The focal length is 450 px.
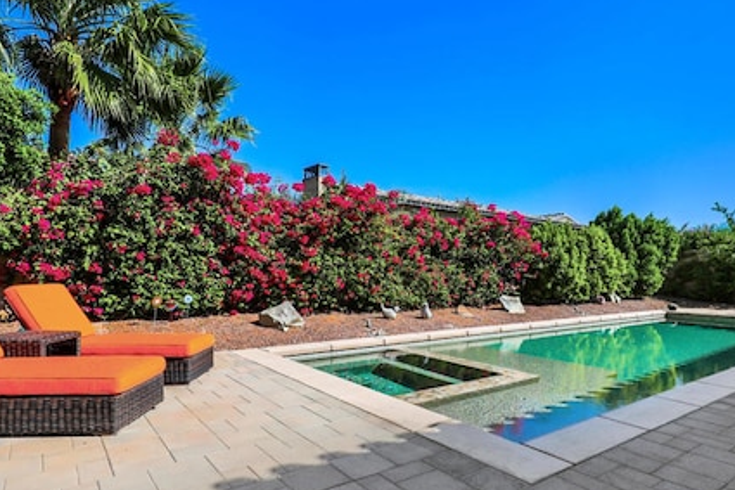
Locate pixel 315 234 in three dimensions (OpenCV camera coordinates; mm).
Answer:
(-927, -155, 8529)

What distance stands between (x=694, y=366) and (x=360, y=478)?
654cm

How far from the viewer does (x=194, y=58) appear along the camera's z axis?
999 centimetres

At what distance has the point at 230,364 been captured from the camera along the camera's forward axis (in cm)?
511

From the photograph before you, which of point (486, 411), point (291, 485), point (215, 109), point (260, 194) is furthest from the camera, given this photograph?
point (215, 109)

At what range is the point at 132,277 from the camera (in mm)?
6941

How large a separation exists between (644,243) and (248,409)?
48.5ft

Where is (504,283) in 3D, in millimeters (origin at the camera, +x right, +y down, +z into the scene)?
(3553, 1016, 11401)

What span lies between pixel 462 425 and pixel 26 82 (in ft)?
30.4

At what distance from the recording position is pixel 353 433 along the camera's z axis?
9.60 ft

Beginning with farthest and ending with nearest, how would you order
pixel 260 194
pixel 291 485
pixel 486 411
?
1. pixel 260 194
2. pixel 486 411
3. pixel 291 485

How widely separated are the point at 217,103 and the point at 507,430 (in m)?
10.8

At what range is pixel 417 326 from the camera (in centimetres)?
862

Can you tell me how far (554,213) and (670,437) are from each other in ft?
78.4

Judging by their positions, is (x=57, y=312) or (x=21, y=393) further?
(x=57, y=312)

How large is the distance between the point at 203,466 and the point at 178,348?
190cm

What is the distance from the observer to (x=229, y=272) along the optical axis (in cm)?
775

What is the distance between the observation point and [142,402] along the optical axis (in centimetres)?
329

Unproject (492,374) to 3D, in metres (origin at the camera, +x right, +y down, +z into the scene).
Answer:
(1.48, 1.54, 5.15)

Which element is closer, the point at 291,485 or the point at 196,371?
the point at 291,485

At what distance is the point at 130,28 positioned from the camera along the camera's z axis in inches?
327

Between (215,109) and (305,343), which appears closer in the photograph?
(305,343)

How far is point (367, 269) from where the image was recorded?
8887 millimetres
